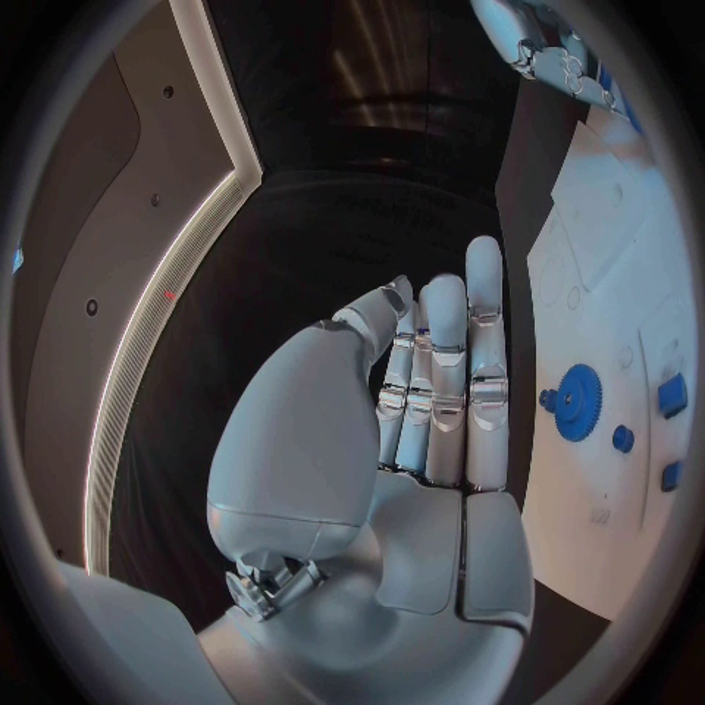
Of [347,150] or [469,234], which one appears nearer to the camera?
[469,234]

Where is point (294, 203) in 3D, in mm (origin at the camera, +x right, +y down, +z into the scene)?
(-335, -662, 960)

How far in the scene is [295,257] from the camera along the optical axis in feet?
2.66

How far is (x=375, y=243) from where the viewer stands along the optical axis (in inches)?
29.39

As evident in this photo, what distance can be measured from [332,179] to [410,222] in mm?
539

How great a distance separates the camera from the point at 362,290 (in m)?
0.69

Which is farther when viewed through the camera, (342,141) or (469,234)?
(342,141)

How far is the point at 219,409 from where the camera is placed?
656 millimetres

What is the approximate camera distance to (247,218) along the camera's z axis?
1039mm

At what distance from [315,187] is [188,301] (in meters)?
0.91

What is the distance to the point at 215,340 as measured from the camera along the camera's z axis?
766 mm

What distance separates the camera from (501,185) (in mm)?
390

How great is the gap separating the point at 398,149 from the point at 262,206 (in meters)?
0.85

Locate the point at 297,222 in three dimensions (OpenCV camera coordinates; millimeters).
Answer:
(-286, -519, 891)

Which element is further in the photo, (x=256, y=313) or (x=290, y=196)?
(x=290, y=196)

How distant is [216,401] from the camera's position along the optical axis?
66.9cm

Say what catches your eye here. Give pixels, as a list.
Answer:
- blue gear [576, 401]

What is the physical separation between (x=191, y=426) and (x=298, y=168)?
1.36 m
